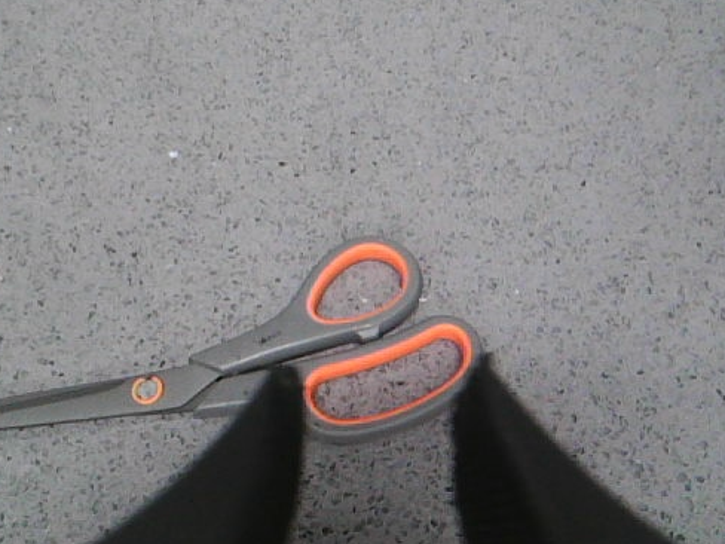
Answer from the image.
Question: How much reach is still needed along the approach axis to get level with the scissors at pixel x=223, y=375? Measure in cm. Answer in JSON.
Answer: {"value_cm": 13}

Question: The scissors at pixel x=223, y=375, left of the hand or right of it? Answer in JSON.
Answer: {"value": "left"}

